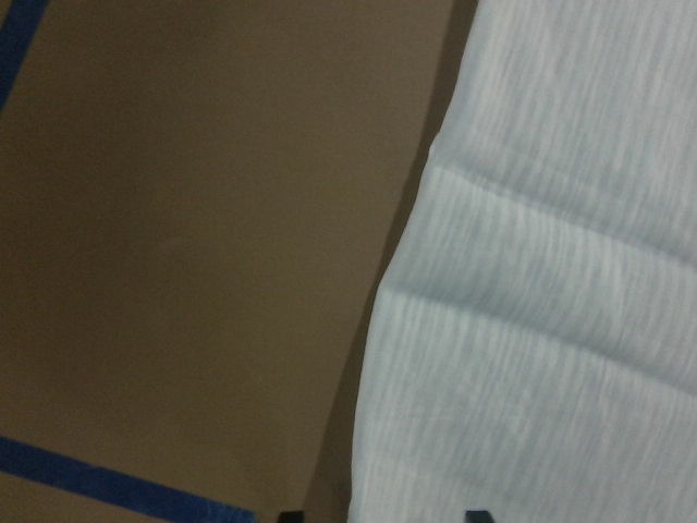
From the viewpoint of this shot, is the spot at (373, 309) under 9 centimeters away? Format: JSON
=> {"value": false}
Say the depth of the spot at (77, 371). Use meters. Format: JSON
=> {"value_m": 0.156}
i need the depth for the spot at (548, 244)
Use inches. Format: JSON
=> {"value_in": 7.1}
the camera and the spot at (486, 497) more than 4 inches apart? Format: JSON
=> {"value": true}
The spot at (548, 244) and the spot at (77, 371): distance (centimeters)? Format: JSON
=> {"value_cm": 16.1}
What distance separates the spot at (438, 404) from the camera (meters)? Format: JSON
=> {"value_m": 0.173}
